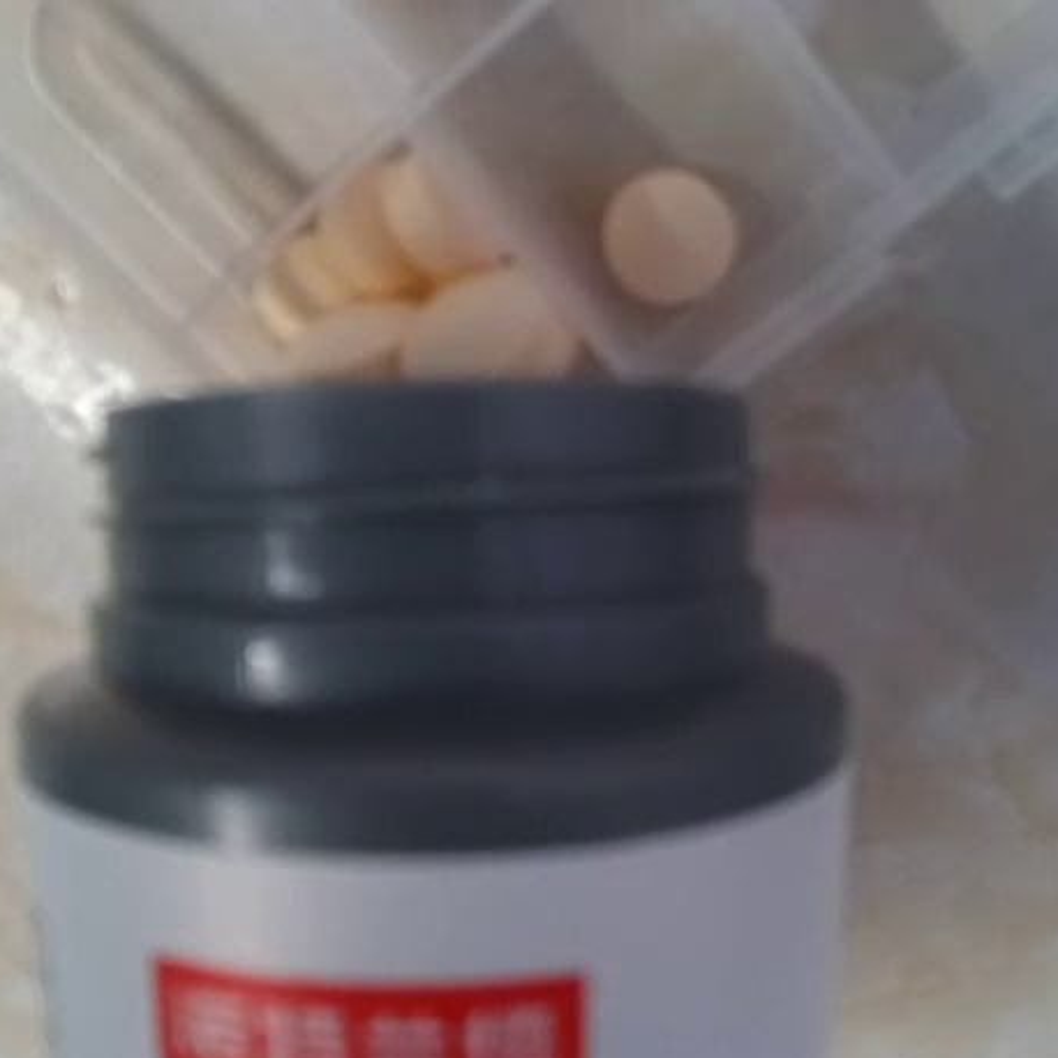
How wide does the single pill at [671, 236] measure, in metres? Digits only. 0.012
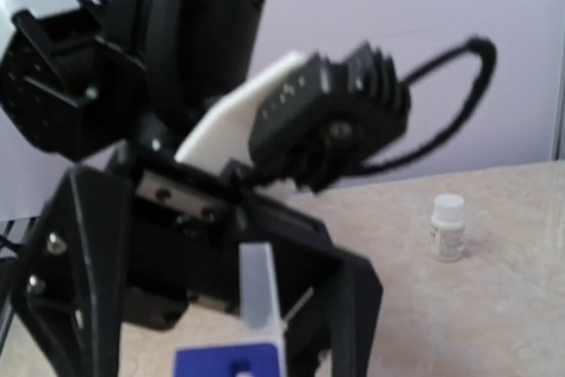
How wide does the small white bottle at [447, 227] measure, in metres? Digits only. 0.033
